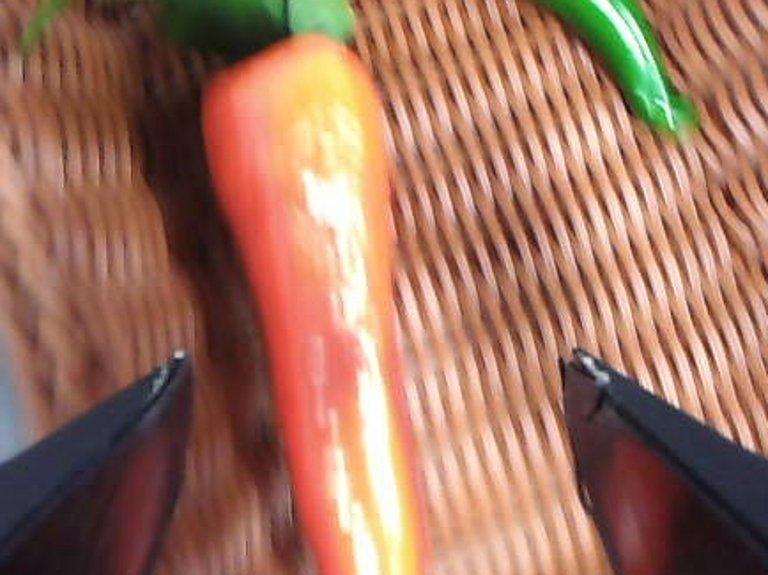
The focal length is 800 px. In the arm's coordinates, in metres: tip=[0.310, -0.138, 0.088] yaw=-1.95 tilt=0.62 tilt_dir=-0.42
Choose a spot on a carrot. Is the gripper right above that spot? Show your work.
Carrot: pixel (315, 305)
Going straight down, the gripper lands at: (376, 391)
Offset right in the image ≈ -0.012 m
Offset up in the image ≈ 0.018 m
Image right, in the arm's axes = (cos(yaw), sin(yaw)) = (cos(-1.95), sin(-1.95)) = (-0.370, -0.929)
Image up, in the arm's axes = (-sin(yaw), cos(yaw)) = (0.929, -0.370)
Move = offset right * image right + offset up * image up = -0.012 * (-0.370, -0.929) + 0.018 * (0.929, -0.370) = (0.021, 0.004) m
New position = tip + move = (0.310, -0.138) + (0.021, 0.004) = (0.331, -0.134) m
Distance to move = sqrt(0.021^2 + 0.004^2) = 0.021 m
Lined up (within 0.02 m)? 0.021 >= 0.02, so no
